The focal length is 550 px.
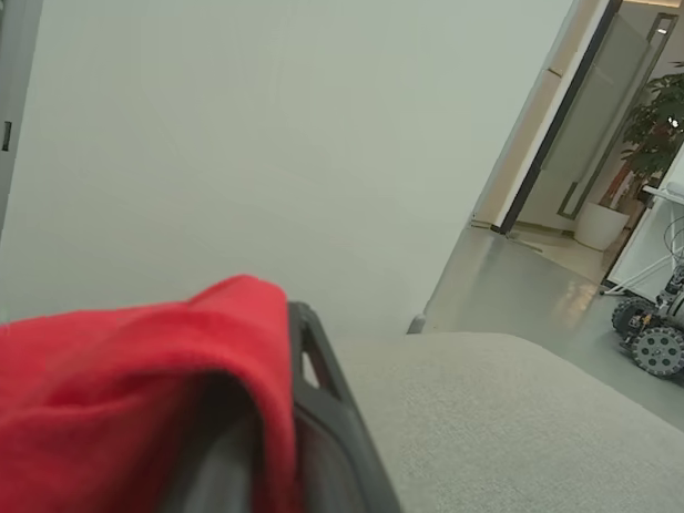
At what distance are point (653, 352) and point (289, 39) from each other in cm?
236.9

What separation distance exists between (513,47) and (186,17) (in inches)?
27.81

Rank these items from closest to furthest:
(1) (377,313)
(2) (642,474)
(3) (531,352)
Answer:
(2) (642,474), (3) (531,352), (1) (377,313)

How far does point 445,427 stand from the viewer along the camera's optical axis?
61.6cm

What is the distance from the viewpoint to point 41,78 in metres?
0.58

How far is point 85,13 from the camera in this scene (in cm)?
58.4

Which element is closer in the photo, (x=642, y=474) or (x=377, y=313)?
(x=642, y=474)

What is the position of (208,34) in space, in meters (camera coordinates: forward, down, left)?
(0.695, -0.290, 0.173)

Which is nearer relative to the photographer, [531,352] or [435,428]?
[435,428]

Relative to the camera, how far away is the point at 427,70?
997 mm

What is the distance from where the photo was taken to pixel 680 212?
12.293 feet

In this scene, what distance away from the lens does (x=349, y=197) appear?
3.340 ft

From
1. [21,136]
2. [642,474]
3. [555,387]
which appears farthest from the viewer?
[555,387]

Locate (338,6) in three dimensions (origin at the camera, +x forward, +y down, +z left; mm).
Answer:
(807, -366, 6)

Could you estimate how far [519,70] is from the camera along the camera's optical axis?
3.856 ft

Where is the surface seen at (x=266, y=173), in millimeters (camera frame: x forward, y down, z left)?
(862, -132, 120)

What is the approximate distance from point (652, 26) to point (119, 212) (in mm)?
4769

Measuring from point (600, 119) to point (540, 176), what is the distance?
2.023 feet

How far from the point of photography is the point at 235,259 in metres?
0.90

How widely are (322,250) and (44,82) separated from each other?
57.6 cm

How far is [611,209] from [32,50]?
478.5 cm

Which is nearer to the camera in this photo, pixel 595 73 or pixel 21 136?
pixel 21 136

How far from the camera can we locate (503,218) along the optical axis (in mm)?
4664
